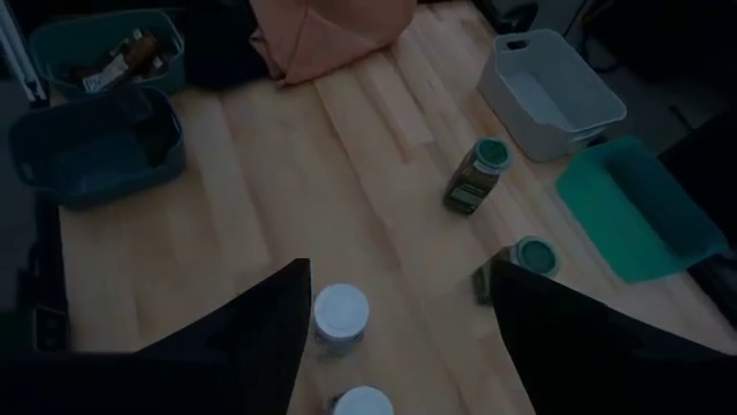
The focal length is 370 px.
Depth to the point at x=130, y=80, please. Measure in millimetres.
478 millimetres
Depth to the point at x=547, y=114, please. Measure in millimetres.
622 millimetres
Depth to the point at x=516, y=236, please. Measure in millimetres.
497 millimetres
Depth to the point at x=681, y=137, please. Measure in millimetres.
2013 millimetres
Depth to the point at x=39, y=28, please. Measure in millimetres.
452 millimetres
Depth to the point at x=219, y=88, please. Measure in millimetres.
529 millimetres
